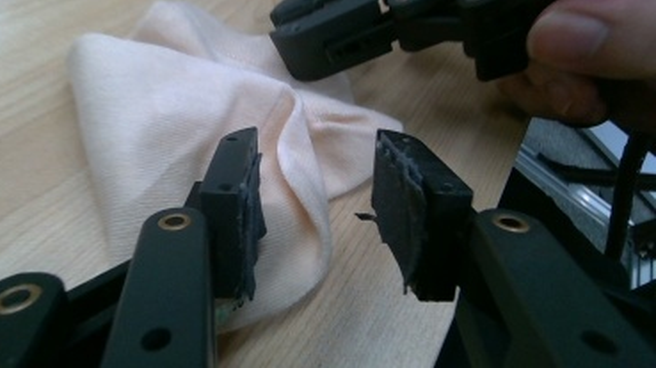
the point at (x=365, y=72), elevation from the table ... 0.0 cm
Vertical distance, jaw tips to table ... 1.8 cm
